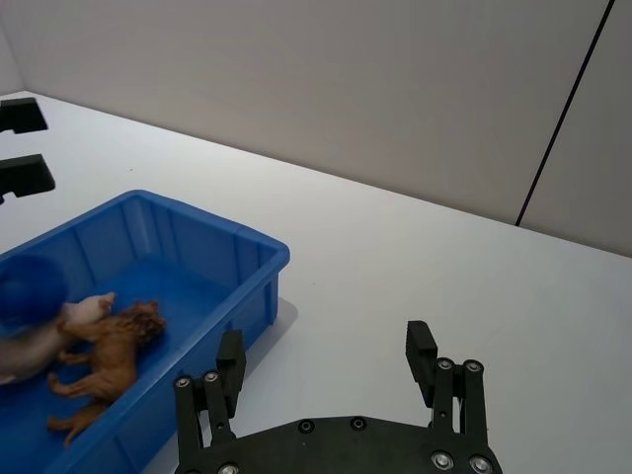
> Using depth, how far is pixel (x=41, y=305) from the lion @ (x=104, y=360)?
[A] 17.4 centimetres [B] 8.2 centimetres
B
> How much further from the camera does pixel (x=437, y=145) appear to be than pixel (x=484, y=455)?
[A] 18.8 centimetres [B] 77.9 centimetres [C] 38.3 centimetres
C
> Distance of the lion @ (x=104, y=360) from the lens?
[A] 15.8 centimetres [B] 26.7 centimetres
B
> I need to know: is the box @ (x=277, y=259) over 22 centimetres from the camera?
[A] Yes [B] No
A
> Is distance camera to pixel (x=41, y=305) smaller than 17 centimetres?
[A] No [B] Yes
A
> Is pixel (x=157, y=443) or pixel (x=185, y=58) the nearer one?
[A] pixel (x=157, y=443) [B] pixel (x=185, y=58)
A
